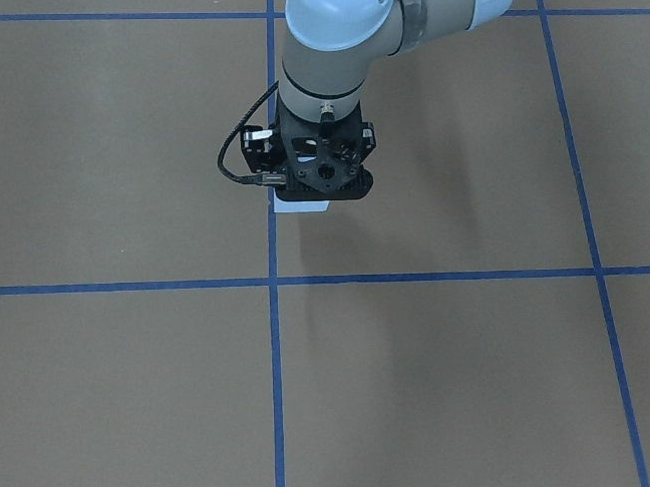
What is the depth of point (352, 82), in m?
0.565
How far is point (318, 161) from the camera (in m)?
0.611
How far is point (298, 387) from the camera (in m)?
0.781
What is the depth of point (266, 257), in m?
0.845
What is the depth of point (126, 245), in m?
0.844
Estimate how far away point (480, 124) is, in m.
0.935
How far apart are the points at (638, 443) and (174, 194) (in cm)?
61.8
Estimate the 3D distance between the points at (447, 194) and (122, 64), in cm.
47.4
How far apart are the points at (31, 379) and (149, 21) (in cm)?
50.4
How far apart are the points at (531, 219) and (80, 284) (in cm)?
56.2
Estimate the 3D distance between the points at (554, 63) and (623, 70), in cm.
9.8
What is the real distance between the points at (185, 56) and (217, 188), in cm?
21.0
